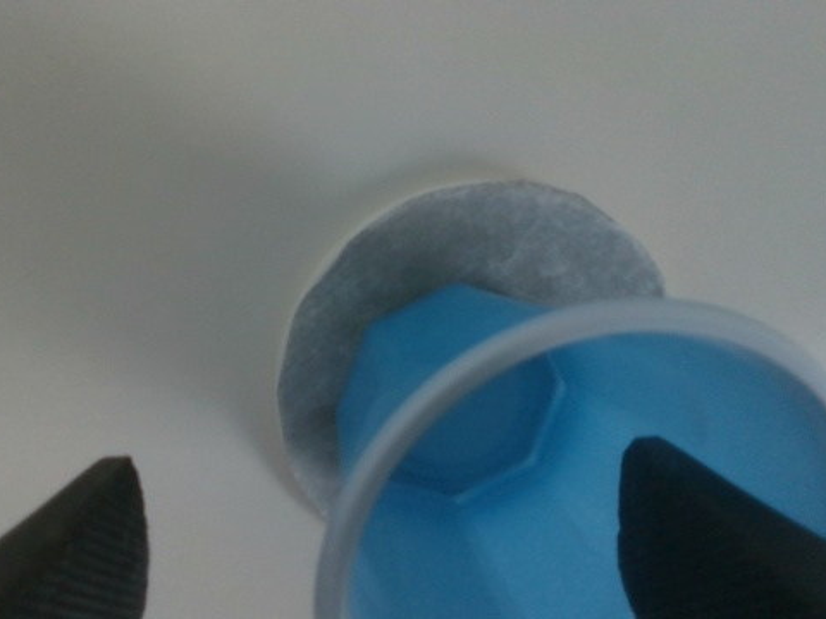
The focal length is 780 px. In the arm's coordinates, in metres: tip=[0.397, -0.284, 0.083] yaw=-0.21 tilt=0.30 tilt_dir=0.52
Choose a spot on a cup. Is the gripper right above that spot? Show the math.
Cup: at (467, 396)
Going straight down, the gripper lands at: (333, 424)
Offset right in the picture: about 0.029 m
Offset up in the picture: about 0.004 m
Picture right, in the arm's axes = (cos(yaw), sin(yaw)) = (cos(-0.21), sin(-0.21)) = (0.978, -0.208)
Picture up, in the arm's axes = (-sin(yaw), cos(yaw)) = (0.208, 0.978)
Move = offset right * picture right + offset up * picture up = 0.029 * (0.978, -0.208) + 0.004 * (0.208, 0.978) = (0.029, -0.002) m
New position = tip + move = (0.397, -0.284) + (0.029, -0.002) = (0.426, -0.286) m
Length of the move = sqrt(0.029^2 + (-0.002)^2) = 0.029 m
Lined up (within 0.02 m)? 0.029 >= 0.02, so no
